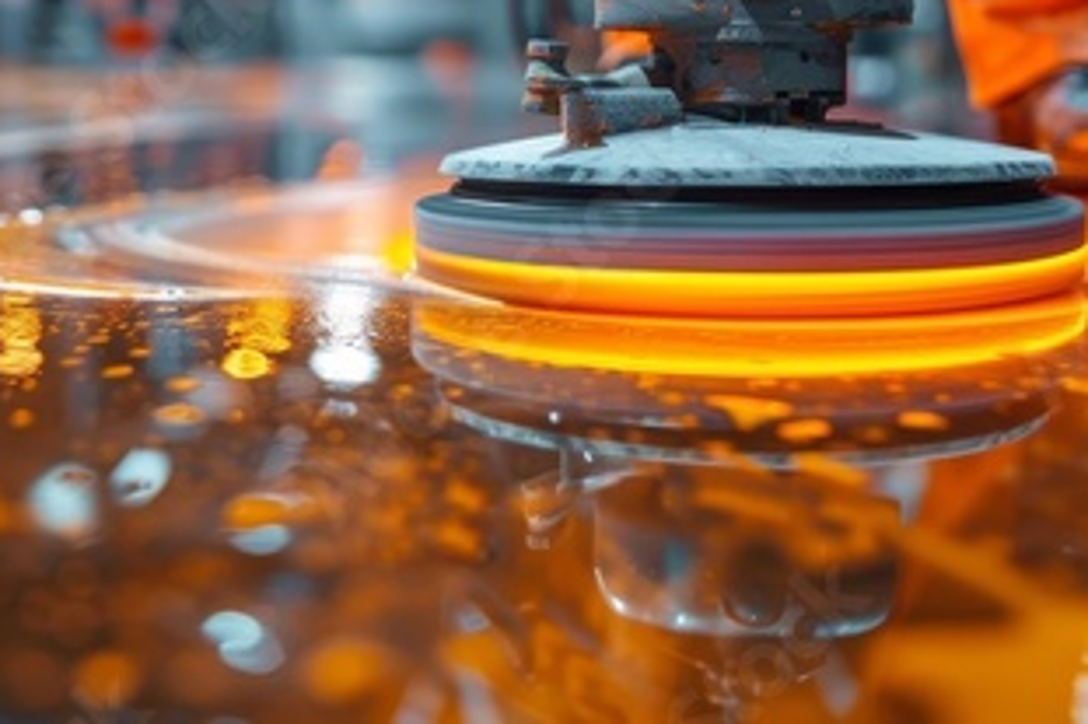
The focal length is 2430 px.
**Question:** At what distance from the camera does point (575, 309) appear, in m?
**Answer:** 1.78

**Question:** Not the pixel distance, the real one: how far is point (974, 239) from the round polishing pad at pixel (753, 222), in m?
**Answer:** 0.17

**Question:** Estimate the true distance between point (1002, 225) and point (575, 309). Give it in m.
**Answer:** 0.32

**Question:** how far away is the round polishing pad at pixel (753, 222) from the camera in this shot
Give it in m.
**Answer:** 1.70

